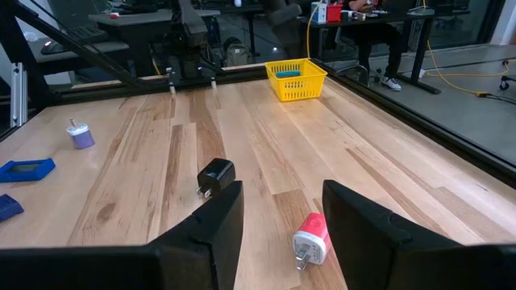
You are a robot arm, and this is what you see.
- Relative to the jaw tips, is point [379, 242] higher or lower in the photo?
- Lower.
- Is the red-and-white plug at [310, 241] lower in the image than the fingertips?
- Yes.
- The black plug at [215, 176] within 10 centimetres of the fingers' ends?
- No.
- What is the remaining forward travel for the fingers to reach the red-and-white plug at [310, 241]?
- 3.2 inches.
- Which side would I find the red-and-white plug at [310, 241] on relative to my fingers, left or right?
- Right.
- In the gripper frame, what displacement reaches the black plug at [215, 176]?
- 2.6 inches to the left, then 3.4 inches down, then 7.1 inches forward.
